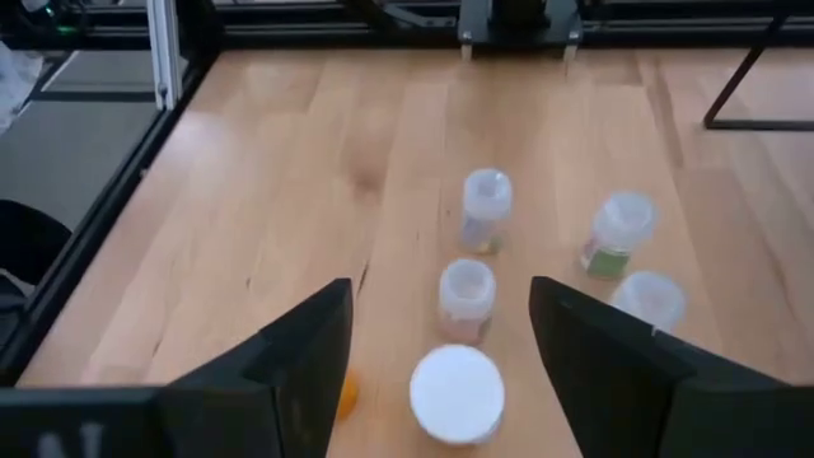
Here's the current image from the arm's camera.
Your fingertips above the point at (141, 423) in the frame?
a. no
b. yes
b
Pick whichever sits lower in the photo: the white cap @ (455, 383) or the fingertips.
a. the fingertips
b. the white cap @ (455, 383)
b
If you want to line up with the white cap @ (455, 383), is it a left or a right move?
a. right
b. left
a
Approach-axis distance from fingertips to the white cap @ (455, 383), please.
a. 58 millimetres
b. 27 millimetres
a
